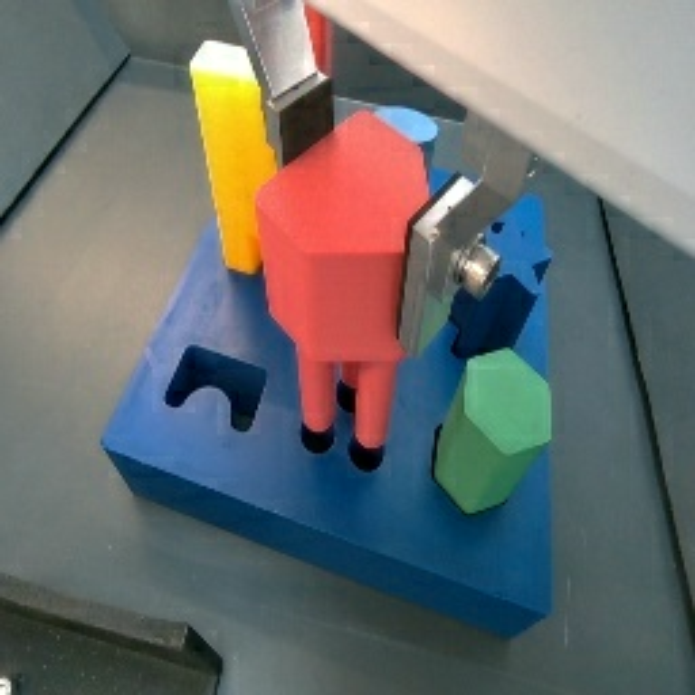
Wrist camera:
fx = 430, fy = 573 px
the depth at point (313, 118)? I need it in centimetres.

14.0 cm from the camera.

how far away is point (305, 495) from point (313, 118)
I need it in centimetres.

~13.2 cm

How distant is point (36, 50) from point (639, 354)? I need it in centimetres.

About 56.4 cm.

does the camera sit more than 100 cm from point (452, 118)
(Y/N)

N.

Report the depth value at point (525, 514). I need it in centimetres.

Looks like 21.1 cm.

